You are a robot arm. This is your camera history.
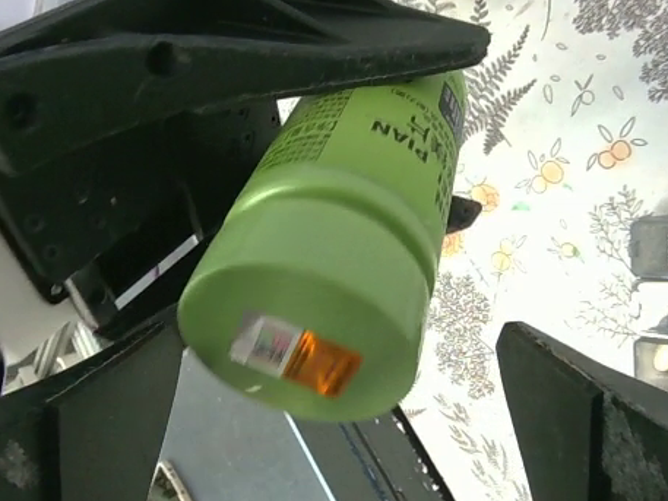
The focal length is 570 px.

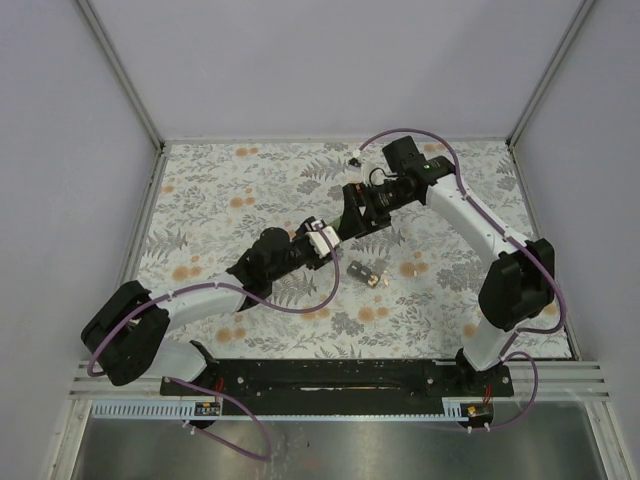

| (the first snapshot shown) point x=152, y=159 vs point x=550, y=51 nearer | Point x=152, y=159. |
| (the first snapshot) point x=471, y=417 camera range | 14.9 inches. |
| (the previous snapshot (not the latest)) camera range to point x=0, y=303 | 6.2 inches. |
